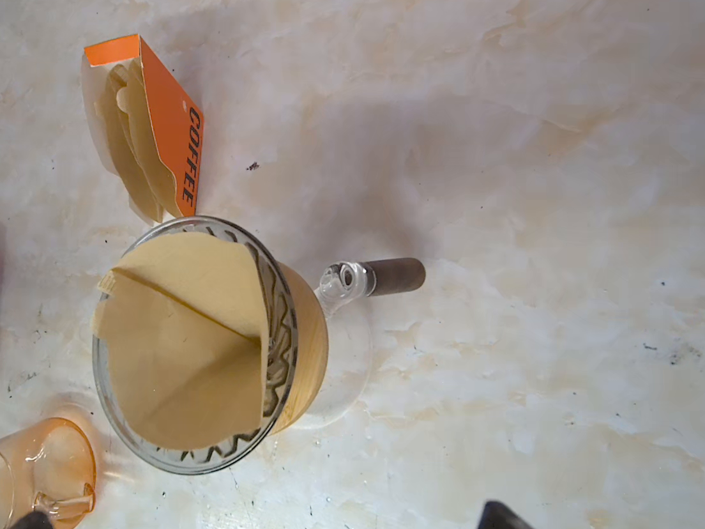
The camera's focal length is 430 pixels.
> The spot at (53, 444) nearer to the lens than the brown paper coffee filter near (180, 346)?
Nope
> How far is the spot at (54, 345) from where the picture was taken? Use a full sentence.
From the lens, the spot at (54, 345) is about 41.0 cm away.
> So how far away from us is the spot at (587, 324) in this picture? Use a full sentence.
From the lens, the spot at (587, 324) is about 32.3 cm away.
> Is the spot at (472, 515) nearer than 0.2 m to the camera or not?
Nope
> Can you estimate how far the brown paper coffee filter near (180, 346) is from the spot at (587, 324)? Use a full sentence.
The distance of the spot at (587, 324) from the brown paper coffee filter near (180, 346) is about 26.6 cm.
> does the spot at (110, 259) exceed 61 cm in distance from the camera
Nope
